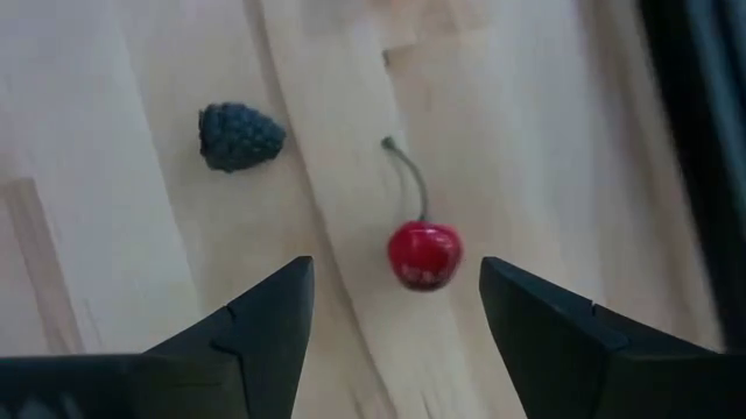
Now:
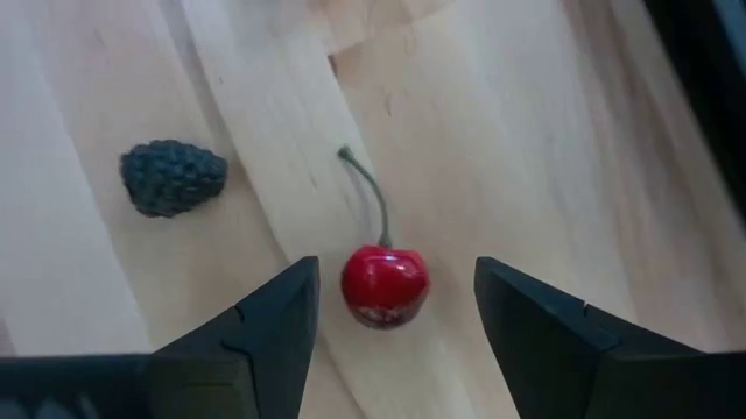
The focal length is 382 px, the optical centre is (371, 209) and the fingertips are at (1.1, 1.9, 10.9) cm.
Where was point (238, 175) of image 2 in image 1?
[290, 143]
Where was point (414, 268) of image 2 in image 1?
[451, 240]
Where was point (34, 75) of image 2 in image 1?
[112, 26]
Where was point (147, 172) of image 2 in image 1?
[223, 129]
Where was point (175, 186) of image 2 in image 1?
[244, 146]
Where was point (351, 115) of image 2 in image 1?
[396, 105]
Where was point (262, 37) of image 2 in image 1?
[327, 25]
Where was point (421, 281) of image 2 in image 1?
[457, 252]
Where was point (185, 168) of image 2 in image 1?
[255, 131]
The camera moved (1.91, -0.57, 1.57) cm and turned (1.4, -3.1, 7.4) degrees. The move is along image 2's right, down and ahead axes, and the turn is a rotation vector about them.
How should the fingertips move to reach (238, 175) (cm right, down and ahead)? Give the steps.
Same point in image 1: (290, 143)
Lens distortion: small
With the camera's turn undone = (290, 143) rotated by (-1.4, 3.1, -7.4) degrees = (304, 163)
Disparity in x = 304 - 238 = 66 px
Pixels from centre = 304 - 371 = -67 px
Depth = (focal length * move right - pixels from centre * move ahead) / disparity = (382 * 1.91 - (-67) * 1.57) / 66 = (729.62 - (-105.19)) / 66 = 834.81 / 66 = 12.6 cm
Right of the camera = (x - centre x) * depth / focal length = (238 - 371) * 12.6 / 382 = -4.4 cm
Down from the camera = (y - centre y) * depth / focal length = (175 - 209) * 12.6 / 382 = -1.1 cm
From the fingertips = (right, down, depth) - fingertips = (-4.4, -1.1, 12.6) - (1.1, 1.9, 10.9) = (-5.5, -3.0, 1.7) cm
Between the fingers? no
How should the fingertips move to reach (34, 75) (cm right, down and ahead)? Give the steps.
Same point in image 1: (112, 26)
Lens distortion: small
With the camera's turn undone = (112, 26) rotated by (-1.4, 3.1, -7.4) degrees = (124, 75)
Disparity in x = 124 - 34 = 90 px
Pixels from centre = 124 - 371 = -247 px
Depth = (focal length * move right - pixels from centre * move ahead) / disparity = (382 * 1.91 - (-247) * 1.57) / 90 = (729.62 - (-387.79)) / 90 = 1117.41 / 90 = 12.4 cm
Right of the camera ≈ -11.1 cm
Down from the camera ≈ -4.4 cm
From the fingertips = (right, down, depth) - fingertips = (-11.1, -4.4, 12.4) - (1.1, 1.9, 10.9) = (-12.2, -6.3, 1.5) cm
Between the fingers? no
